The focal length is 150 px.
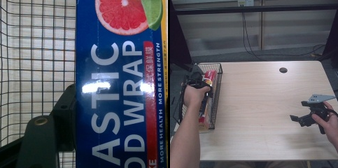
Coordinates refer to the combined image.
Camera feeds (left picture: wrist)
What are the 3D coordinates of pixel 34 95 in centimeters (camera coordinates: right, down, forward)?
(-6.1, 1.4, 19.9)

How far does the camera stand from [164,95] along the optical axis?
7.5 centimetres

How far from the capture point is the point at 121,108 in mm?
77

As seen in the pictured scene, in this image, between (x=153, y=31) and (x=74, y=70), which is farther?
(x=74, y=70)

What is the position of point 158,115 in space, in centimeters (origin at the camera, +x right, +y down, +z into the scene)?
(3.9, 1.6, 7.4)

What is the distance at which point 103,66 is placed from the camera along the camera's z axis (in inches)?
3.16

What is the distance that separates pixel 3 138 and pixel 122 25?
0.194 metres

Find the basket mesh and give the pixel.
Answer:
[16, 52]

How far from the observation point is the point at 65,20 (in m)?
0.193

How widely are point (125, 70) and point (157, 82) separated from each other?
0.018m

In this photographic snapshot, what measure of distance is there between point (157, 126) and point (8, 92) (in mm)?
179

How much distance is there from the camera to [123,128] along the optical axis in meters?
0.076

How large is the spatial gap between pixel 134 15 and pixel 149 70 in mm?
32

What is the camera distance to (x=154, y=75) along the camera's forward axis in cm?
7.6

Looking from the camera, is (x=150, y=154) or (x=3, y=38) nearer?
(x=150, y=154)

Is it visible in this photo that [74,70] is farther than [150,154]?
Yes

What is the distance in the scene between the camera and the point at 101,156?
0.076 metres

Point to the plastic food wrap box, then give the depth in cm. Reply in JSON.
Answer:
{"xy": [121, 87], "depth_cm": 7.8}

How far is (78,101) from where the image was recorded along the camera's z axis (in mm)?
81
